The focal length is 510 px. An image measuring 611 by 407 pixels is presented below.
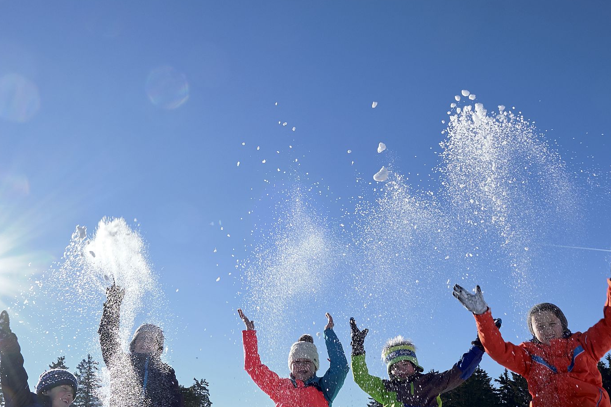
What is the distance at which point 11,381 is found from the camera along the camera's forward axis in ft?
16.5

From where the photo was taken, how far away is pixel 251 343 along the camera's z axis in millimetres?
6832

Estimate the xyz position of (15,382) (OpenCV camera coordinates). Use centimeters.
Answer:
(-295, 188, 503)

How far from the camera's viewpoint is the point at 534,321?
536 centimetres

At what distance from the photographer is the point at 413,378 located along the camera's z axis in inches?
232

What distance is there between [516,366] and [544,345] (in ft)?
1.10

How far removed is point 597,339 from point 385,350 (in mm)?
2281

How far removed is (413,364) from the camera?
19.6ft

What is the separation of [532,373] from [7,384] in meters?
5.16

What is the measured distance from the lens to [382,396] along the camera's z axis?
19.4 ft

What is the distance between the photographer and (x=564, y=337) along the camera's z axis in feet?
16.6

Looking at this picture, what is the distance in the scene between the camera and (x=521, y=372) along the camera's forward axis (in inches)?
194

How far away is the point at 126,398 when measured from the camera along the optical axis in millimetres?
5934

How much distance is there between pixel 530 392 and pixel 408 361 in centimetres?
134

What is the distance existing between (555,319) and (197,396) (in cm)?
2756

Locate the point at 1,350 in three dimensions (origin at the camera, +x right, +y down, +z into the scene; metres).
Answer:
(-3.16, 1.58, 5.15)

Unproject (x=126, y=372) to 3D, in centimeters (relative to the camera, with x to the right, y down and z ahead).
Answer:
(-216, 210, 601)
